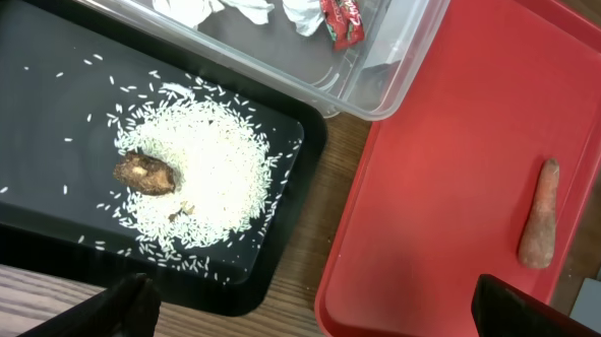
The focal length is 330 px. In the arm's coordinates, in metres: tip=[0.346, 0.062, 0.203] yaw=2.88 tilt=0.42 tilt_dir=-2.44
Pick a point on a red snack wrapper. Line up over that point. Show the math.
Red snack wrapper: pixel (343, 34)
Where the gripper would land: (255, 186)
Error right in the image ≈ 0.068 m
Error up in the image ≈ 0.129 m
Image right, in the arm's axes = (cos(yaw), sin(yaw)) = (cos(2.88), sin(2.88)) = (-0.966, 0.259)
Image up, in the arm's axes = (-sin(yaw), cos(yaw)) = (-0.259, -0.966)
Move = error right × image right + error up × image up = 0.068 × (-0.966, 0.259) + 0.129 × (-0.259, -0.966) = (-0.099, -0.107) m
Target = tip + move = (0.346, 0.062) + (-0.099, -0.107) = (0.247, -0.045) m
Length of the move = √((-0.099)² + (-0.107)²) = 0.146 m
Lined up before moving (within 0.02 m)? 0.146 ≥ 0.02, so no
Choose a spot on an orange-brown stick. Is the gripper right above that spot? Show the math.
Orange-brown stick: pixel (535, 249)
Where the gripper would land: (255, 186)
Error right in the image ≈ 0.309 m
Error up in the image ≈ -0.077 m
Image right, in the arm's axes = (cos(yaw), sin(yaw)) = (cos(2.88), sin(2.88)) = (-0.966, 0.259)
Image up, in the arm's axes = (-sin(yaw), cos(yaw)) = (-0.259, -0.966)
Move = error right × image right + error up × image up = 0.309 × (-0.966, 0.259) + (-0.077) × (-0.259, -0.966) = (-0.279, 0.154) m
Target = tip + move = (0.346, 0.062) + (-0.279, 0.154) = (0.067, 0.216) m
Length of the move = √((-0.279)² + 0.154²) = 0.319 m
Lined up (within 0.02 m)? 0.319 ≥ 0.02, so no
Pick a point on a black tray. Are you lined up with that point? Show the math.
Black tray: pixel (43, 104)
Where the gripper would land: (255, 186)
Error right in the image ≈ -0.159 m
Error up in the image ≈ 0.068 m
Image right, in the arm's axes = (cos(yaw), sin(yaw)) = (cos(2.88), sin(2.88)) = (-0.966, 0.259)
Image up, in the arm's axes = (-sin(yaw), cos(yaw)) = (-0.259, -0.966)
Move = error right × image right + error up × image up = -0.159 × (-0.966, 0.259) + 0.068 × (-0.259, -0.966) = (0.136, -0.107) m
Target = tip + move = (0.346, 0.062) + (0.136, -0.107) = (0.482, -0.045) m
Length of the move = √(0.136² + (-0.107)²) = 0.173 m
Lined up (within 0.02 m)? 0.173 ≥ 0.02, so no
